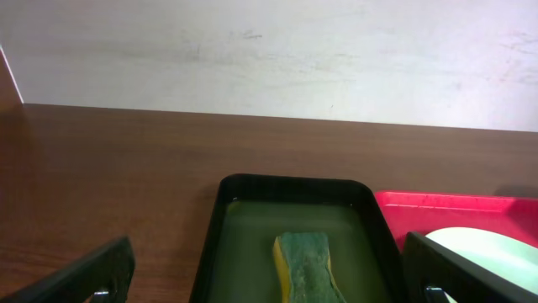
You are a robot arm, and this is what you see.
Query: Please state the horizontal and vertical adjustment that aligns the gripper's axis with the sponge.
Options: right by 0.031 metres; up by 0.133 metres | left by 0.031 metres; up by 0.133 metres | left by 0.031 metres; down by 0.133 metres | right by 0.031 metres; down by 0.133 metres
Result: right by 0.031 metres; down by 0.133 metres
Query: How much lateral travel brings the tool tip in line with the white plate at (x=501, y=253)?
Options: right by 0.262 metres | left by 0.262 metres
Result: right by 0.262 metres
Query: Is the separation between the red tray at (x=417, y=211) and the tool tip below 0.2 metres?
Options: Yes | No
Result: No
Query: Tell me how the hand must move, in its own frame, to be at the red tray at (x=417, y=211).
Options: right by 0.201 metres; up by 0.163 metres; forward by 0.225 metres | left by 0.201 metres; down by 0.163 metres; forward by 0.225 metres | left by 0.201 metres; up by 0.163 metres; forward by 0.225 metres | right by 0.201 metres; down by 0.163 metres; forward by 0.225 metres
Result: right by 0.201 metres; down by 0.163 metres; forward by 0.225 metres
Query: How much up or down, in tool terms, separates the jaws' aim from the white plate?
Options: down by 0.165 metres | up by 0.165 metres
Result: down by 0.165 metres
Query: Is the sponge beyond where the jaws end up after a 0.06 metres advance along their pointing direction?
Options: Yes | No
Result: Yes
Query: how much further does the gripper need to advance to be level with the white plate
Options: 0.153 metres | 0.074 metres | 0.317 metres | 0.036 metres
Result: 0.153 metres
